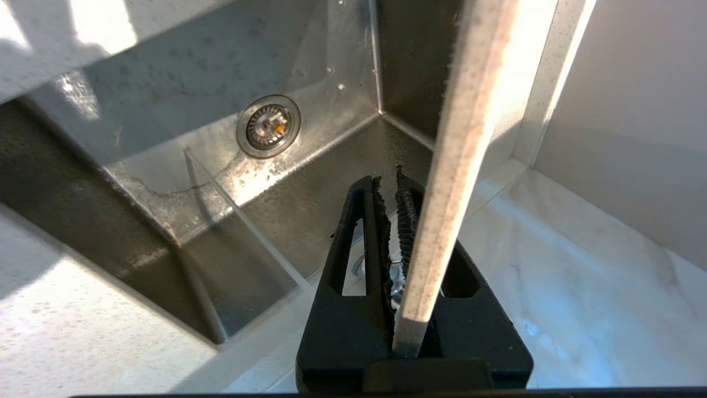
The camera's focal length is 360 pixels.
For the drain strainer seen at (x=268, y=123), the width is 11.7 cm.
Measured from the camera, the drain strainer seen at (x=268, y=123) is 60.1 cm away.
